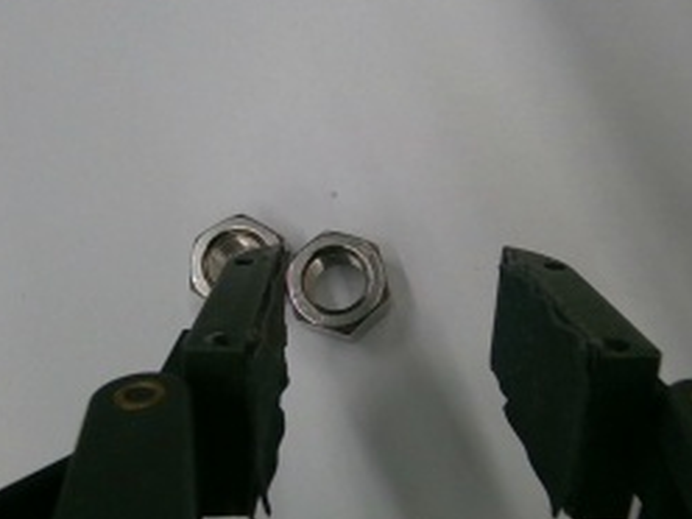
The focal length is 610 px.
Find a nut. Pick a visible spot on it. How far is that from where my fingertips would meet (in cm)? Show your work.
Where the fingertips would meet: at (379, 283), depth ≈ 11.2 cm
Nut: at (339, 249), depth ≈ 13.7 cm
Forward = object depth − fingertip depth = 13.7 − 11.2 = 2.5 cm
Right of the fingertips ≈ -0.7 cm
Down from the fingertips ≈ -0.6 cm
Distance = √(forward² + right² + down²) = √(2.5² + (-0.7)² + (-0.6)²) = 2.7 cm
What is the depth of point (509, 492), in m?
0.123
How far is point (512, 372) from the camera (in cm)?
9.1
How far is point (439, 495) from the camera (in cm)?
12.4
